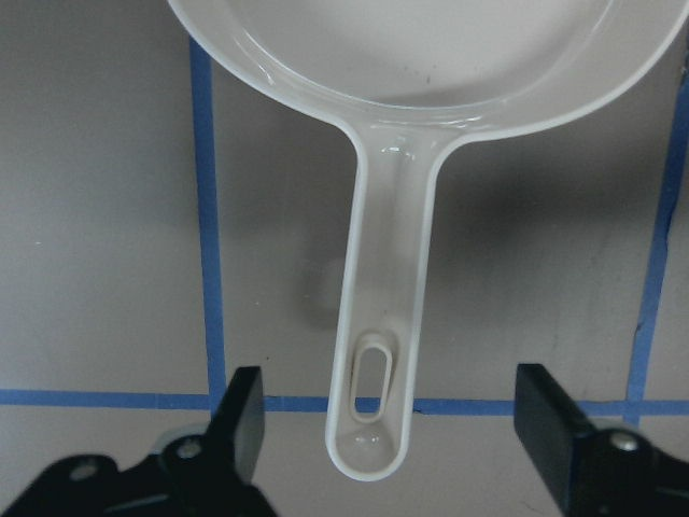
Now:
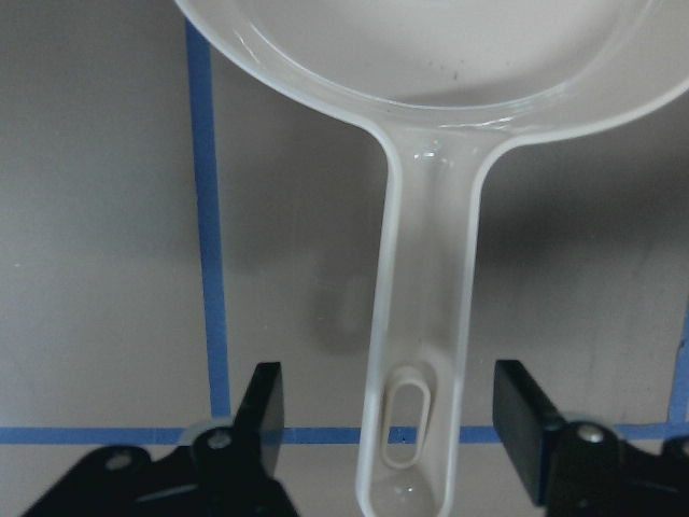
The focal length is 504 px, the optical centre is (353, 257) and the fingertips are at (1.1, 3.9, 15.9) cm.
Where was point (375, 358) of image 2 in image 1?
[343, 324]
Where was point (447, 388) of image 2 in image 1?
[406, 351]
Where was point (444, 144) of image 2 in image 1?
[408, 140]
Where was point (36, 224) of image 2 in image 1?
[54, 206]
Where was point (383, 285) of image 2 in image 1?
[351, 263]
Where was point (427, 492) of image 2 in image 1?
[389, 442]
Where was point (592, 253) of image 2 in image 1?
[554, 240]
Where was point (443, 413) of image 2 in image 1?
[402, 373]
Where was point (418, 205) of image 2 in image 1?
[383, 193]
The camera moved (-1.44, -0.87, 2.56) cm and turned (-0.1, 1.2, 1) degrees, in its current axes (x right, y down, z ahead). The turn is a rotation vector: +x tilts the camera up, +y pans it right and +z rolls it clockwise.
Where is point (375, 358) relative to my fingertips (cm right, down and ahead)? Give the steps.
In image 1: (343, 324)
Lens distortion: small
With the camera's turn undone = (343, 324) rotated by (0.1, -1.2, -1) degrees = (334, 323)
Shift in x = 334 − 375 = -41 px
Pixels from centre = 334 − 353 = -19 px
Depth = (focal length × move right − pixels from centre × move ahead) ÷ shift = (504 × (-1.44) − (-19) × 2.56) ÷ (-41) = (-725.76 − (-48.64)) ÷ (-41) = -677.12 ÷ (-41) = 16.5 cm
Right of the camera = (x − centre x) × depth ÷ focal length = (375 − 353) × 16.5 ÷ 504 = 0.7 cm
Down from the camera = (y − centre y) × depth ÷ focal length = (358 − 257) × 16.5 ÷ 504 = 3.3 cm
From the fingertips = (right, down, depth) − fingertips = (0.7, 3.3, 16.5) − (1.1, 3.9, 15.9) = (-0.4, -0.6, 0.6) cm
Would the fingertips close on that exact spot? maybe
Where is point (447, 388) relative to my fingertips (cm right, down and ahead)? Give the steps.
In image 1: (406, 351)
Lens distortion: small
With the camera's turn undone = (406, 351) rotated by (0.1, -1.2, -1) degrees = (397, 349)
Shift in x = 397 − 447 = -50 px
Pixels from centre = 397 − 353 = 44 px
Depth = (focal length × move right − pixels from centre × move ahead) ÷ shift = (504 × (-1.44) − 44 × 2.56) ÷ (-50) = (-725.76 − 112.64) ÷ (-50) = -838.4 ÷ (-50) = 16.8 cm
Right of the camera = (x − centre x) × depth ÷ focal length = (447 − 353) × 16.8 ÷ 504 = 3.1 cm
Down from the camera = (y − centre y) × depth ÷ focal length = (388 − 257) × 16.8 ÷ 504 = 4.4 cm
From the fingertips = (right, down, depth) − fingertips = (3.1, 4.4, 16.8) − (1.1, 3.9, 15.9) = (2.0, 0.5, 0.9) cm
Would the fingertips close on that exact spot? maybe
